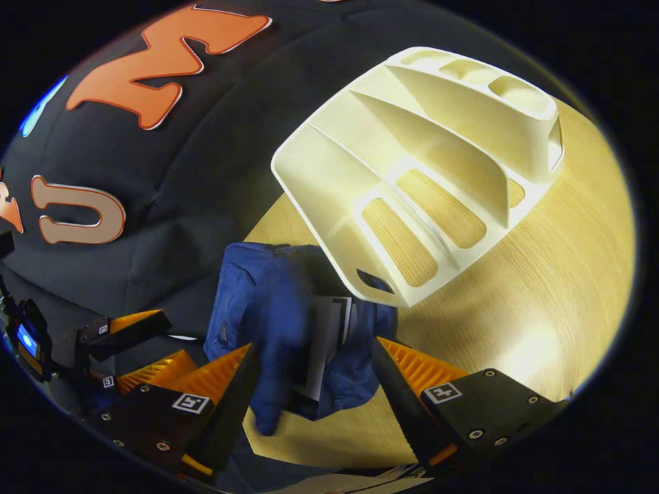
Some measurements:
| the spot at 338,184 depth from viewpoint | 12.4 in. |
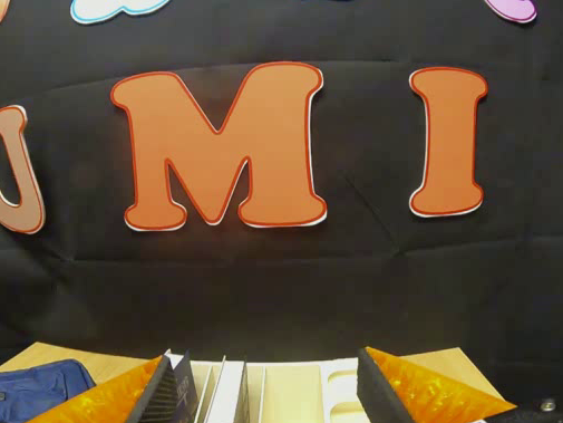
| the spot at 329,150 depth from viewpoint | 23.0 in. |
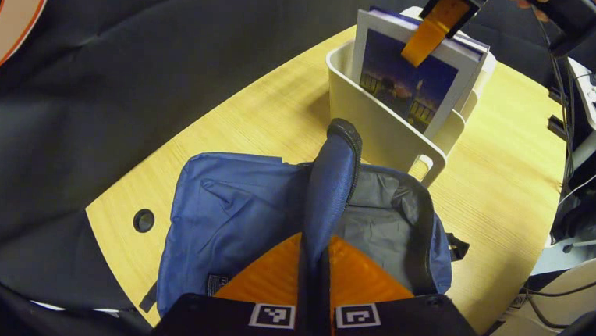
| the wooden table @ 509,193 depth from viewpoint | 14.3 in. |
